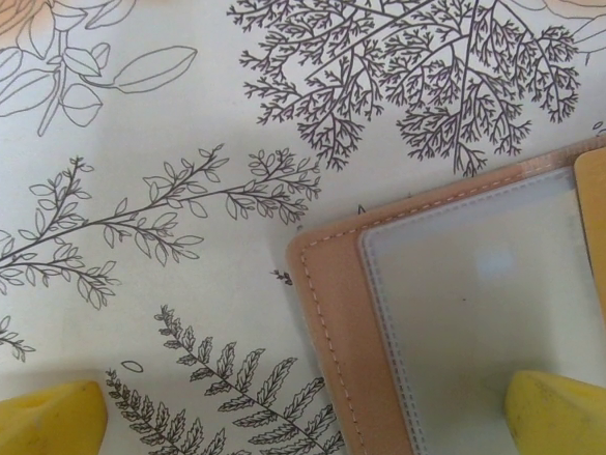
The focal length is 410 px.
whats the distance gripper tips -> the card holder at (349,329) 19 millimeters.
